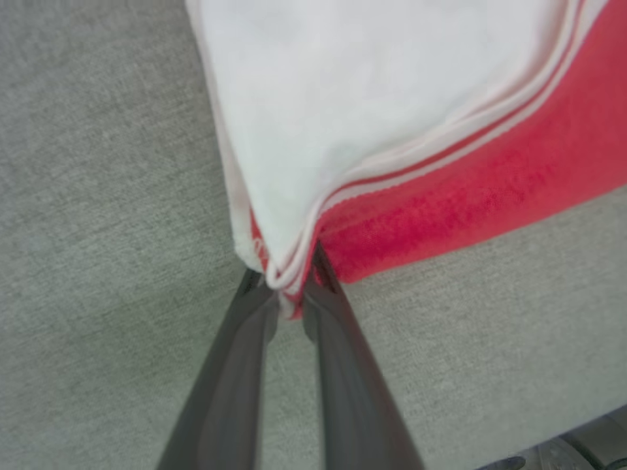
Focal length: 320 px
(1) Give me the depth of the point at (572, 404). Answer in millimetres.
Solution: about 148 mm
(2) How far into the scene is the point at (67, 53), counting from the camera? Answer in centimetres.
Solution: about 7.4 cm
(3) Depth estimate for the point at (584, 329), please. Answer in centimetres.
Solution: about 13.2 cm
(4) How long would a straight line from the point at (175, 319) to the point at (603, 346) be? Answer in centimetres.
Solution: about 16.7 cm
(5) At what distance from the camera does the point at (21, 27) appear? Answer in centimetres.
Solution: about 7.1 cm
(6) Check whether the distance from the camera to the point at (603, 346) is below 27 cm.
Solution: yes
